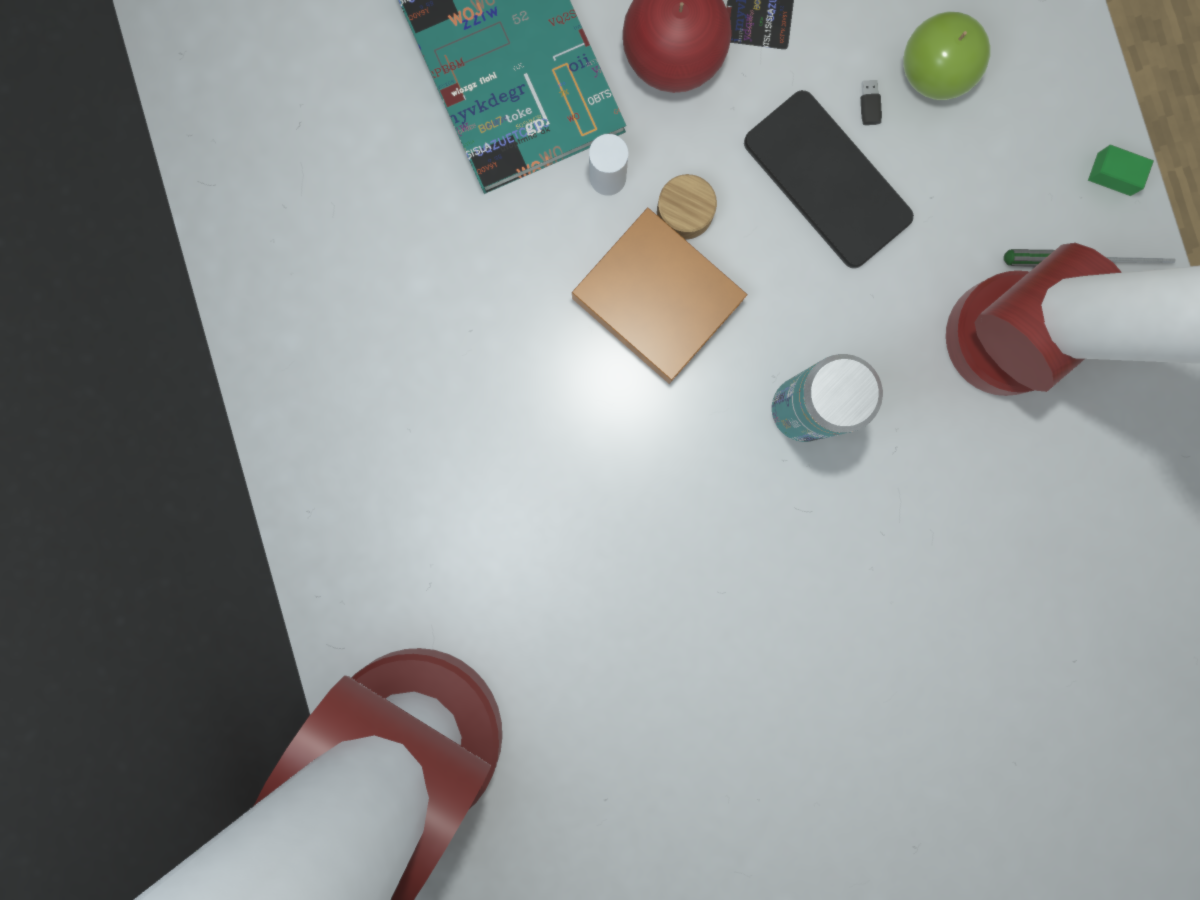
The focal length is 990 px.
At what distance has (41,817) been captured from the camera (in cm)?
42.5

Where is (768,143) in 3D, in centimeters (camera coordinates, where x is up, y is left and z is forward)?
(24.6, -13.5, 79.4)

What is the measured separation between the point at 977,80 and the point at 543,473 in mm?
455

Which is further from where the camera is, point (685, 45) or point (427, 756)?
point (685, 45)

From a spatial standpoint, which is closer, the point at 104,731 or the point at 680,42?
the point at 104,731

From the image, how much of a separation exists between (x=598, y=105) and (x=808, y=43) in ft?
0.59

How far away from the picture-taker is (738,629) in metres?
0.79

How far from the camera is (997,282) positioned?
762 millimetres

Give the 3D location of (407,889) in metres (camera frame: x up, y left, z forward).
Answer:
(-0.260, 0.114, 0.586)

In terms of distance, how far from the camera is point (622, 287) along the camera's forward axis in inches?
30.28

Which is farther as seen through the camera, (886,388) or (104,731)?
(886,388)

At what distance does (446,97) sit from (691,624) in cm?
46.3

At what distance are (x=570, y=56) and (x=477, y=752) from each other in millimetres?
548

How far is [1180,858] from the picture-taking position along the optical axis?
30.66 inches

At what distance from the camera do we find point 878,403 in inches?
26.01

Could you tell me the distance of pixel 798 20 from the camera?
31.75 inches

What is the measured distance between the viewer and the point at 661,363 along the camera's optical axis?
767mm
